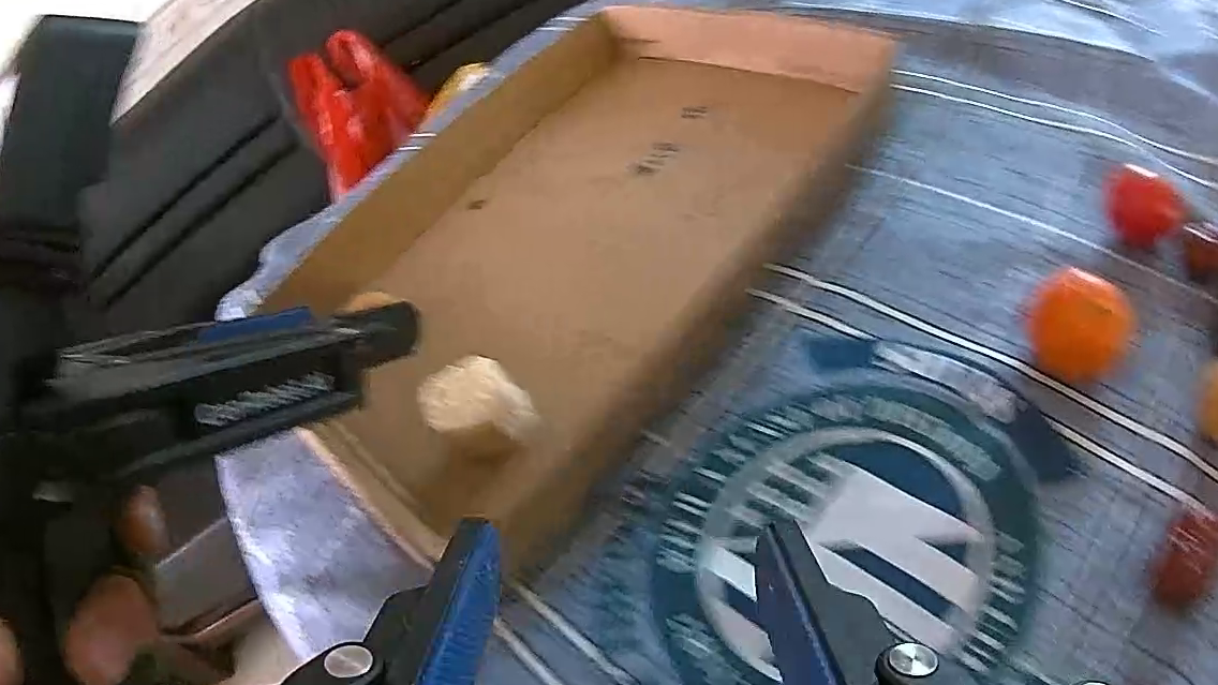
If this photo were turned upside down, would the tomato at x=1142, y=204 show up to the left or right of the pale corn-like chunk? Answer in JSON.

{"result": "left"}

If the pale corn-like chunk started tipping sideways toward the tomato at x=1142, y=204, which side of the pale corn-like chunk, left or right as the camera sees it, would need a brace? Answer in JSON.

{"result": "right"}

If the photo is revealed on screen with a downward wipe, which of the pale corn-like chunk or the tomato at x=1142, y=204 shows up first? Answer in JSON.

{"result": "the tomato"}

For a narrow frame that holds only half the photo, left or right, which half should go in so the part of the shallow cardboard tray at x=831, y=143 is included? Answer in JSON.

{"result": "right"}

